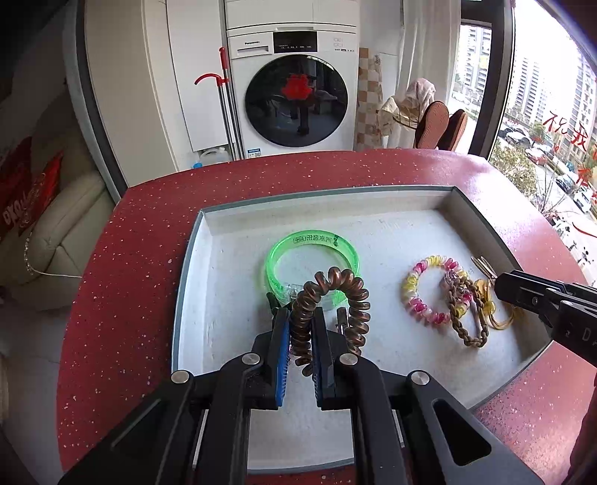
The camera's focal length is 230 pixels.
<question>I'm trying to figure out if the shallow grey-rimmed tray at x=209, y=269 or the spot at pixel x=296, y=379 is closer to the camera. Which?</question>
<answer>spot at pixel x=296, y=379</answer>
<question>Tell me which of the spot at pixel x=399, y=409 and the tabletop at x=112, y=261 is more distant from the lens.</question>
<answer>tabletop at x=112, y=261</answer>
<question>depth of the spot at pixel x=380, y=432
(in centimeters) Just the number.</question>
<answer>4.6</answer>
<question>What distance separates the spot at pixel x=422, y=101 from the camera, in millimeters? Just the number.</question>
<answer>713</answer>
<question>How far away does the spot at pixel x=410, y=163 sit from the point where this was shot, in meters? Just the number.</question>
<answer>0.331</answer>
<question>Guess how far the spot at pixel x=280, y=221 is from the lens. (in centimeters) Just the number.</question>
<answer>22.6</answer>
